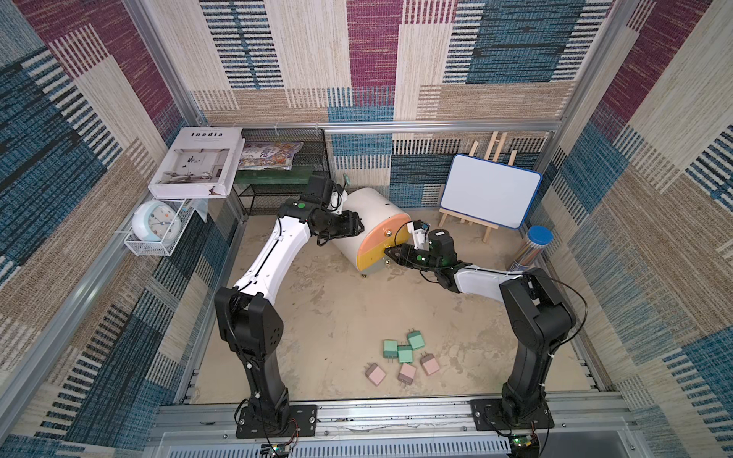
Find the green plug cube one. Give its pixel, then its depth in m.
(416, 341), 0.865 m
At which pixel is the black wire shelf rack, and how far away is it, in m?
(257, 191), 1.170 m
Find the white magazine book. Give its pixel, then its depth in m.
(200, 162), 0.762 m
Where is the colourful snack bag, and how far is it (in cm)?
(255, 154), 86.0 cm
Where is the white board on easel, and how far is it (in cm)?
(501, 195), 98.9 cm
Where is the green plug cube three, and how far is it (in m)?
(405, 351), 0.846 m
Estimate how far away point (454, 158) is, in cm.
104.9
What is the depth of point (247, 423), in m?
0.746
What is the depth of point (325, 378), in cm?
82.0
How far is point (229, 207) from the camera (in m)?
1.182
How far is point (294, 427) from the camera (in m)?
0.737
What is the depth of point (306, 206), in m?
0.607
